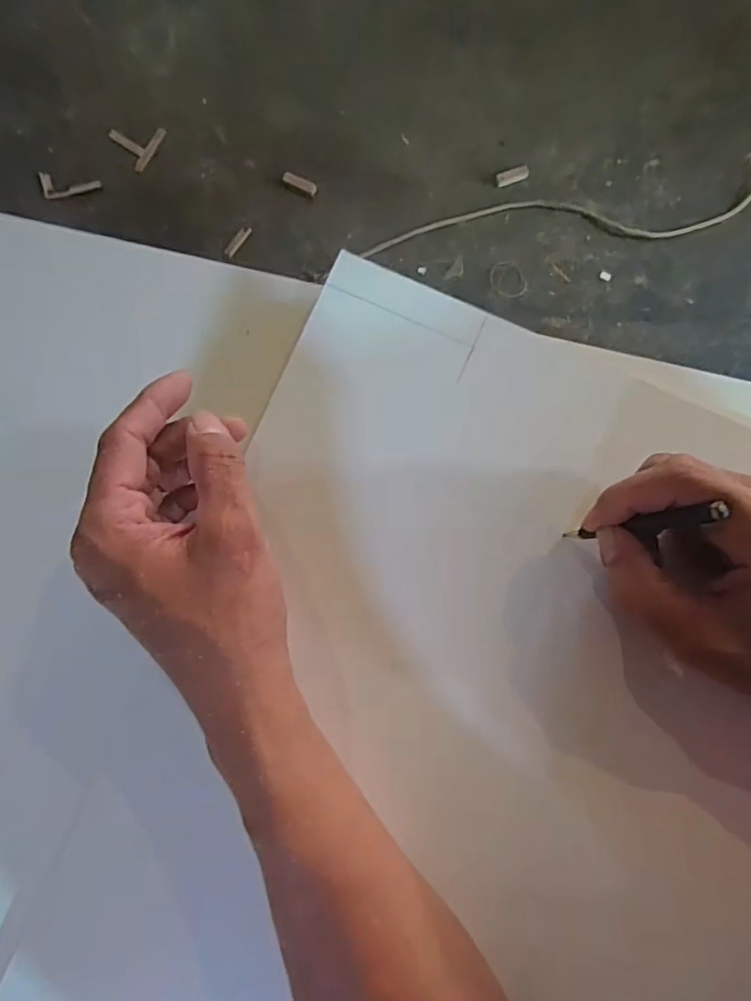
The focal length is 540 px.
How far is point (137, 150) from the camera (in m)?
1.137
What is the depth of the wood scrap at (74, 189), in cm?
113.3
